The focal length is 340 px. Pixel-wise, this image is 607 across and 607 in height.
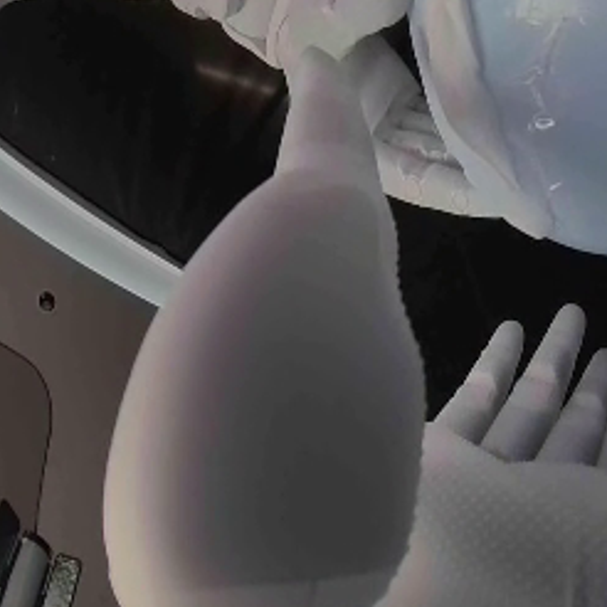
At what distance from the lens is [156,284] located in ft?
5.414

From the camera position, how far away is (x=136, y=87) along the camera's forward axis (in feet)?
3.563

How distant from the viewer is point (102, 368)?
1330 millimetres

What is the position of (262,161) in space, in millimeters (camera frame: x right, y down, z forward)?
(-174, -443, 1306)

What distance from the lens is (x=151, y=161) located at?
1.324m

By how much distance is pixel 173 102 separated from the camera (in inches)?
44.41

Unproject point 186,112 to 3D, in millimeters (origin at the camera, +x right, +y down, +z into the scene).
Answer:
(-457, -543, 1155)

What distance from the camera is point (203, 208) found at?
1.499 meters

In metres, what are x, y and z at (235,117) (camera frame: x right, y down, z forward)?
(-0.268, -0.529, 1.163)

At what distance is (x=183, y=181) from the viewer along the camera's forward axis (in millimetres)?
1389

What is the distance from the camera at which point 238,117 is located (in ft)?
3.813

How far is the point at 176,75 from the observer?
1.049m
